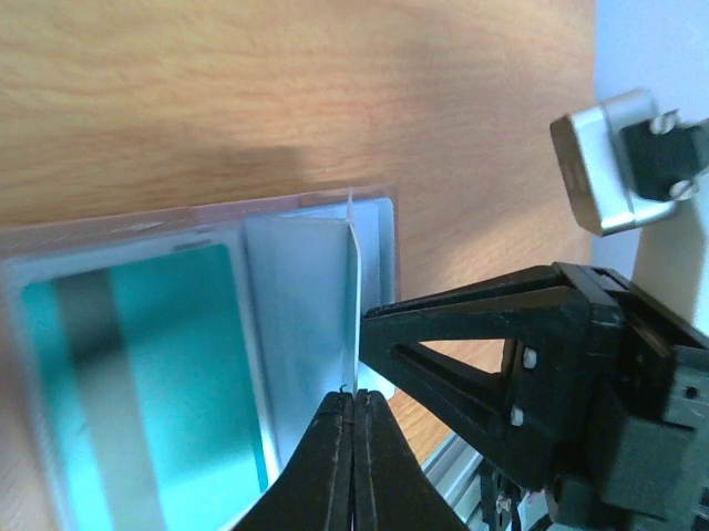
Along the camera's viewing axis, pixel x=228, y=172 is 13.9 cm out.
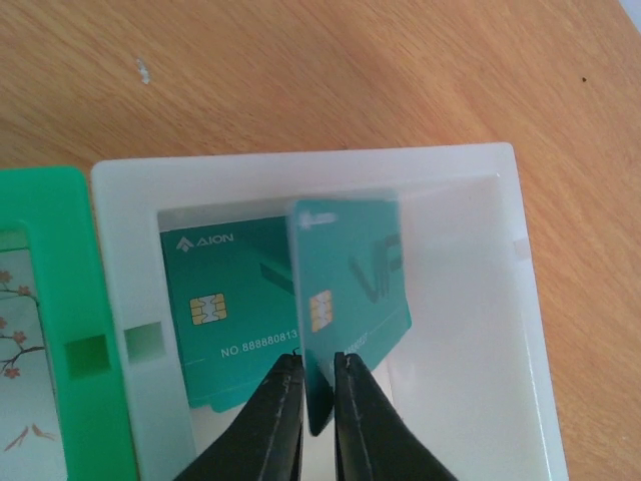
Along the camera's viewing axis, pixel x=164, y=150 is 15.3 cm out.
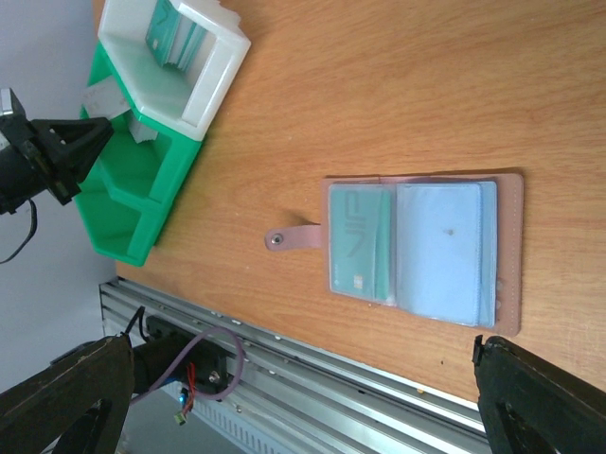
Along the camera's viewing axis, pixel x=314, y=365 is 36.6 cm out.
